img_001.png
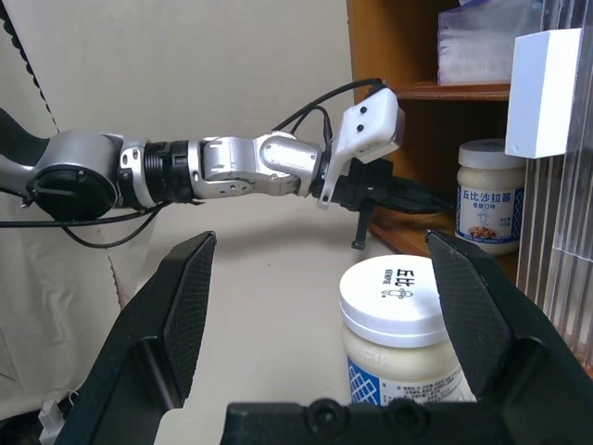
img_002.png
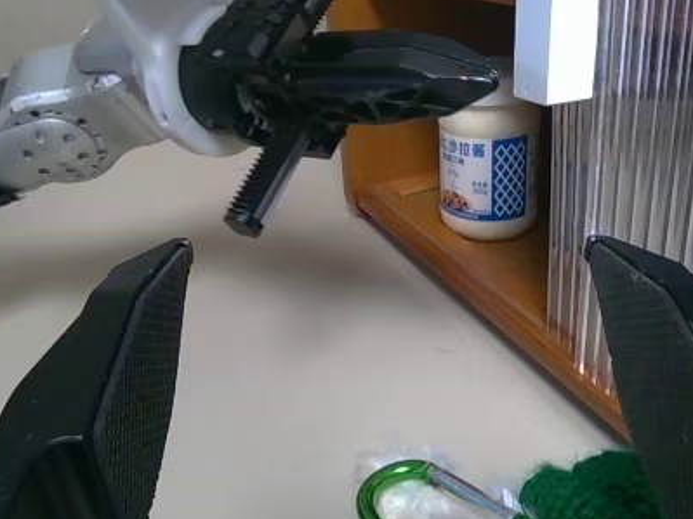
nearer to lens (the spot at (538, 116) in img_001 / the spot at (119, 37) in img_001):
spot at (538, 116) in img_001
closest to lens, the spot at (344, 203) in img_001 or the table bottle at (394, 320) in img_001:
table bottle at (394, 320) in img_001
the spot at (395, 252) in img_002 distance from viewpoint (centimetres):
41
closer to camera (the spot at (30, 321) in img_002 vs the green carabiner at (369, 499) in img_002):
green carabiner at (369, 499) in img_002
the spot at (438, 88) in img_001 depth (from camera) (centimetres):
27
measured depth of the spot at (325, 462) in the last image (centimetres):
27
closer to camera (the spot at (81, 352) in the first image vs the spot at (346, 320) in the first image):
spot at (346, 320) in the first image
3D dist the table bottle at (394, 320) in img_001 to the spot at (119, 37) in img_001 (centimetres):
91
